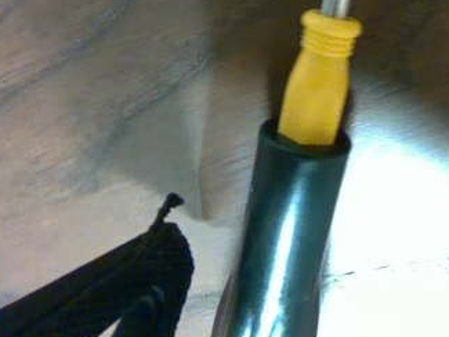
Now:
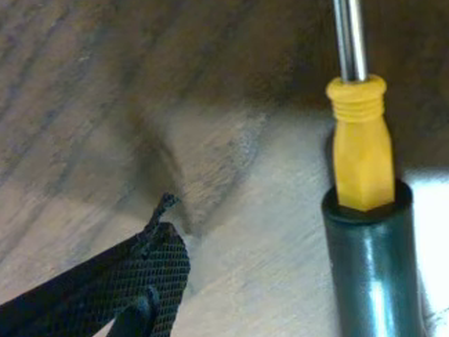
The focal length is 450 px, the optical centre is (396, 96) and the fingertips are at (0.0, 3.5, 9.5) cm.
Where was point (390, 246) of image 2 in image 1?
[317, 186]
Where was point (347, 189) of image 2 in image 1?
[291, 119]
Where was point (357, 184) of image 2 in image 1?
[302, 116]
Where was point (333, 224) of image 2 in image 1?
[266, 150]
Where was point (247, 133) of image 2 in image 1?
[207, 39]
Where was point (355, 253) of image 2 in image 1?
[280, 183]
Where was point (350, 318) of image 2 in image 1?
[252, 249]
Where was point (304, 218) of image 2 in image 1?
[235, 144]
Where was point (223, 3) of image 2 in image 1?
out of view
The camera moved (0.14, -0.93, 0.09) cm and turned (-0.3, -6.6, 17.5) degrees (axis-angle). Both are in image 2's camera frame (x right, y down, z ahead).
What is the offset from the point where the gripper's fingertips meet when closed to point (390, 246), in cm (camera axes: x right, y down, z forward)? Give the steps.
Match in image 1: (317, 186)
Lens distortion: small
With the camera's turn undone = (317, 186) rotated by (0.3, 6.6, -17.5) degrees = (399, 194)
Parallax in y = 194 - 246 = -52 px
Pixels from centre = 194 - 96 = 98 px
Depth = (focal length * move down - pixels from centre * move ahead) / parallax = (450 * (-0.93) - 98 * 0.09) / (-52) = (-418.5 - 8.82) / (-52) = -427.32 / (-52) = 8.2 cm
Right of the camera = (x - centre x) * depth / focal length = (390 - 396) * 8.2 / 450 = -0.1 cm
Down from the camera = (y - centre y) * depth / focal length = (246 - 96) * 8.2 / 450 = 2.7 cm
Offset = (right, down, depth) - fingertips = (-0.1, 2.7, 8.2) - (0.0, 3.5, 9.5) = (-0.1, -0.8, -1.3) cm
Between the fingers? maybe
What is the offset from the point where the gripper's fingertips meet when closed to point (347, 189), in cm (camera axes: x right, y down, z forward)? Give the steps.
Match in image 1: (291, 119)
Lens distortion: small
With the camera's turn undone = (291, 119) rotated by (0.3, 6.6, -17.5) degrees = (355, 138)
Parallax in y = 138 - 189 = -51 px
Pixels from centre = 138 - 96 = 42 px
Depth = (focal length * move down - pixels from centre * move ahead) / parallax = (450 * (-0.93) - 42 * 0.09) / (-51) = (-418.5 - 3.78) / (-51) = -422.28 / (-51) = 8.3 cm
Right of the camera = (x - centre x) * depth / focal length = (347 - 396) * 8.3 / 450 = -0.9 cm
Down from the camera = (y - centre y) * depth / focal length = (189 - 96) * 8.3 / 450 = 1.7 cm
Offset = (right, down, depth) - fingertips = (-0.9, 1.7, 8.3) - (0.0, 3.5, 9.5) = (-0.9, -1.8, -1.2) cm
Between the fingers? no
